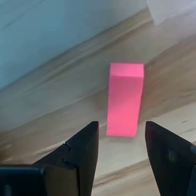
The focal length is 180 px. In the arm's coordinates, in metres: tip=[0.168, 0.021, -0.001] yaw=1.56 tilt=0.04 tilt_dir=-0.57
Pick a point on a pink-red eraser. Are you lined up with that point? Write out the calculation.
Pink-red eraser: at (125, 99)
Going straight down, the gripper lands at: (124, 120)
Offset right in the image ≈ 0.001 m
Offset up in the image ≈ 0.016 m
Image right, in the arm's axes = (cos(yaw), sin(yaw)) = (cos(1.56), sin(1.56)) = (0.011, 1.000)
Image up, in the arm's axes = (-sin(yaw), cos(yaw)) = (-1.000, 0.011)
Move = offset right × image right + offset up × image up = 0.001 × (0.011, 1.000) + 0.016 × (-1.000, 0.011) = (-0.016, 0.001) m
Goal = tip + move = (0.168, 0.021) + (-0.016, 0.001) = (0.152, 0.022) m
Length of the move = √((-0.016)² + 0.001²) = 0.016 m
Lined up (within 0.02 m)? 0.016 < 0.02, so yes
